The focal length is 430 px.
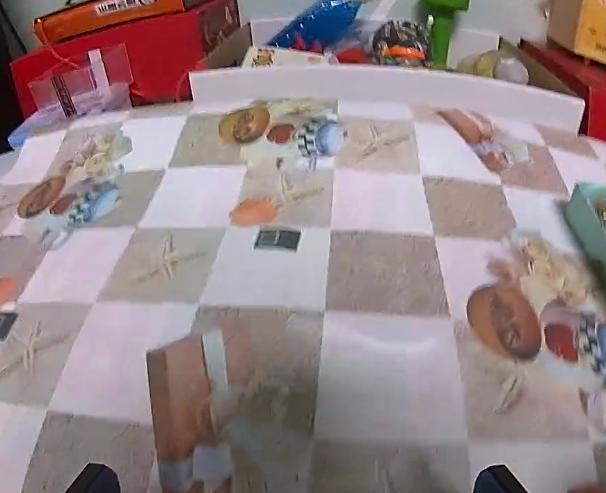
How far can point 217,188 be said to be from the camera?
11.56 inches

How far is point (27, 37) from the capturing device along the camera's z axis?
63.7 cm

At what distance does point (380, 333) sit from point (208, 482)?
0.101 meters

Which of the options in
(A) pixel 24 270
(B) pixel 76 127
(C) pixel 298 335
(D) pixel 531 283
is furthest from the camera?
(B) pixel 76 127

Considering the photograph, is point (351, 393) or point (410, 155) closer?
point (351, 393)

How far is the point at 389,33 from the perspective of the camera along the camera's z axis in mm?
568

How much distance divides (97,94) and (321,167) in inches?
14.74

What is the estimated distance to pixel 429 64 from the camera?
22.67 inches

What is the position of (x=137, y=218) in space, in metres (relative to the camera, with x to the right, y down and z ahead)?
(-0.110, -0.022, 0.274)

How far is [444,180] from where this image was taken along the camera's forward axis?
0.965 ft

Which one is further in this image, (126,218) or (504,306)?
(126,218)

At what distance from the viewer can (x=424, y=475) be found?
138 millimetres

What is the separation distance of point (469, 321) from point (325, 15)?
530 millimetres

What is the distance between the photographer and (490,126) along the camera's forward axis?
1.138 feet

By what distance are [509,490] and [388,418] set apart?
79 millimetres

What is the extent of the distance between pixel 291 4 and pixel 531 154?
491 mm

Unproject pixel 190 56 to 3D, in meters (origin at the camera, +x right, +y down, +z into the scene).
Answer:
(-0.138, -0.250, 0.501)

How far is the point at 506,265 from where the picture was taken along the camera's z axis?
22.9 centimetres

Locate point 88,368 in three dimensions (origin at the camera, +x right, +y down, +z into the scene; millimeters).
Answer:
(-103, 54, 181)

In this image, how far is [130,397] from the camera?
0.168 meters

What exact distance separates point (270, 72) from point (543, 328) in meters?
0.334

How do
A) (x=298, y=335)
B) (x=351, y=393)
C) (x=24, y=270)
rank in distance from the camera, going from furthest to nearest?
1. (x=24, y=270)
2. (x=298, y=335)
3. (x=351, y=393)

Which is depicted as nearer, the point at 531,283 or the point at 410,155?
the point at 531,283
